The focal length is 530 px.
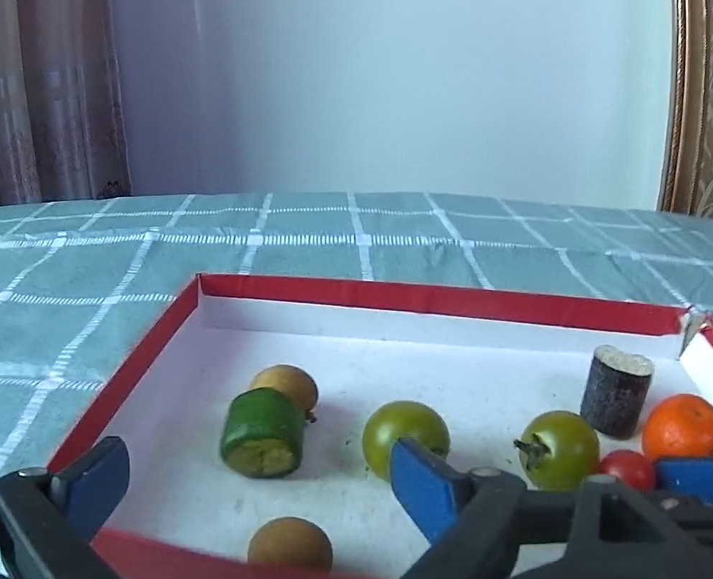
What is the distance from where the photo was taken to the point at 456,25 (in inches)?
38.61

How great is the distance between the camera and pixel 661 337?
30.0 centimetres

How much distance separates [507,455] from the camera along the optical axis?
0.226 metres

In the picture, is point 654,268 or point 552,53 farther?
point 552,53

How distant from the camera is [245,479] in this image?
203 millimetres

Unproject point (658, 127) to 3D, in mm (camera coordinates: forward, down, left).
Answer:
(949, -336, -641)

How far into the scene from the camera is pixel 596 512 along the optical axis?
8.1cm

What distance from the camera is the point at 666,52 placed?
0.875 m

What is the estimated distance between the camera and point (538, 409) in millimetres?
257

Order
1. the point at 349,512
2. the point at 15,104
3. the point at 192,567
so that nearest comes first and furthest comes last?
the point at 192,567
the point at 349,512
the point at 15,104

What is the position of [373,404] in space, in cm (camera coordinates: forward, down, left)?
(25.4, 5.5, -0.9)

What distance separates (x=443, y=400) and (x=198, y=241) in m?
0.270

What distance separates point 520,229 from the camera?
1.715 ft

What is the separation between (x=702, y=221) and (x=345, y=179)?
2.454 ft

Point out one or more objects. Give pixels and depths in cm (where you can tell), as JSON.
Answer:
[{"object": "green tomato", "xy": [405, 438]}, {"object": "small brown longan", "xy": [289, 545], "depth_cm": 15.0}]

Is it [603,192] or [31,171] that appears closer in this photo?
[31,171]

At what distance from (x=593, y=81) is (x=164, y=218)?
0.892 m
